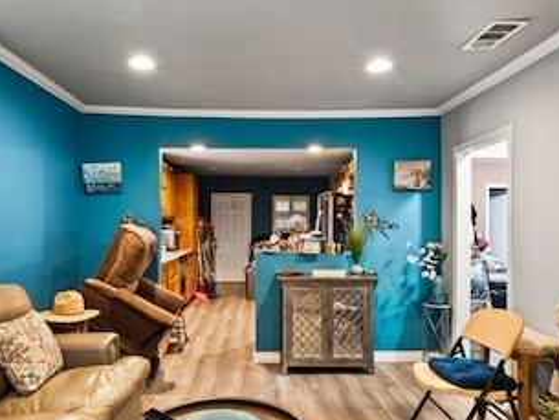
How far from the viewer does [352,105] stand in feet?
14.0

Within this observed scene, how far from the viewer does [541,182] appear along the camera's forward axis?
2.94 m

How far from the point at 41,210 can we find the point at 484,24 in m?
3.55

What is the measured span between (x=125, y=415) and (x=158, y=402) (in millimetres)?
860

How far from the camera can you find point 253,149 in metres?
4.58

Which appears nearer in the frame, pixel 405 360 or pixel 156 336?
pixel 156 336

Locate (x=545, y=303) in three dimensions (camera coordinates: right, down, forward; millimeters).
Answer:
(1778, 631, 2911)

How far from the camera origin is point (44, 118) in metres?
3.50

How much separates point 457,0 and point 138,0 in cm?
168

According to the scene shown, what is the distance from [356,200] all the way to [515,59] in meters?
1.92

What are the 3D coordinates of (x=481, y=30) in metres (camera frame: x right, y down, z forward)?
(1.21, -1.09, 2.61)

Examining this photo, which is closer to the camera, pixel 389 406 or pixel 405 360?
pixel 389 406

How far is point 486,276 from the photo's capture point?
17.0ft

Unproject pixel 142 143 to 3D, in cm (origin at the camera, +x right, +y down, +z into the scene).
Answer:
(-147, -70, 435)

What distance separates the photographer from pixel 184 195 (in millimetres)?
7268

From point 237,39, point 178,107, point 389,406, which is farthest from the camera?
point 178,107

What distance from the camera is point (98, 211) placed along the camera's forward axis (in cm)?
429

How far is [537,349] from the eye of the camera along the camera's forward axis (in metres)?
2.55

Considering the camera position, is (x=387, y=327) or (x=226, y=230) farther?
(x=226, y=230)

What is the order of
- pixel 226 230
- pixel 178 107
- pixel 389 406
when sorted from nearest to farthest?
pixel 389 406, pixel 178 107, pixel 226 230

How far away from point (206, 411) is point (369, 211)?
9.76 feet

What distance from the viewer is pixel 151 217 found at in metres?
4.40

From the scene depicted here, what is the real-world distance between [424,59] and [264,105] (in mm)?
1641
